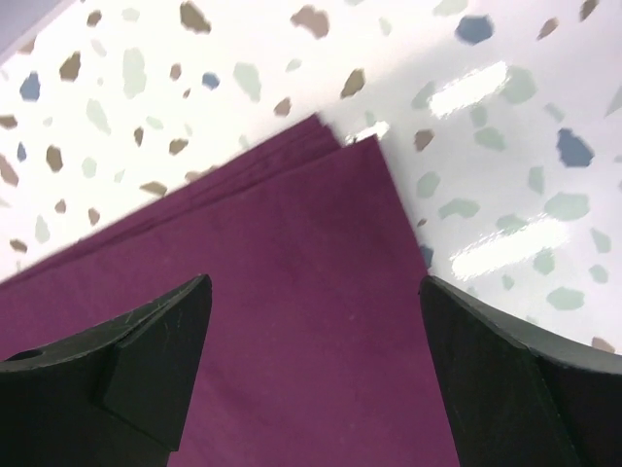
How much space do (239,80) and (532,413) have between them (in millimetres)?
193

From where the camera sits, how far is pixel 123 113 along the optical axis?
219 mm

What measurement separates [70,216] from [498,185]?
0.259 metres

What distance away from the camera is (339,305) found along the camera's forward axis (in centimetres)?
22.6

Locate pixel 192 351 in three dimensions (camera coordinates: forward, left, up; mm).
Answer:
(128, 42, -38)

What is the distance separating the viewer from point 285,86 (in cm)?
19.8

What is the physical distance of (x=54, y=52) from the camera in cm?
21.6

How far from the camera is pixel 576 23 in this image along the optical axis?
16.6cm

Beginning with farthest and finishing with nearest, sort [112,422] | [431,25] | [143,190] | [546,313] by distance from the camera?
1. [143,190]
2. [546,313]
3. [431,25]
4. [112,422]

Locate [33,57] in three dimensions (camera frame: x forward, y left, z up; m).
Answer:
(0.220, 0.166, 0.106)

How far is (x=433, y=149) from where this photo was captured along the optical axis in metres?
0.192

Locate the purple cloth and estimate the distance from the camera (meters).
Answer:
[291, 321], 0.236 meters

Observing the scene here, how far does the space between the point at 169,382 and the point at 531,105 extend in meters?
0.190

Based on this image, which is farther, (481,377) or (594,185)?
(594,185)

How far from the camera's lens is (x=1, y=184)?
0.251 meters

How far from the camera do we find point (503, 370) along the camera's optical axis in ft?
0.272

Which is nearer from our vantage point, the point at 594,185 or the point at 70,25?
the point at 594,185

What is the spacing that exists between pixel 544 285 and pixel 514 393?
0.480ft
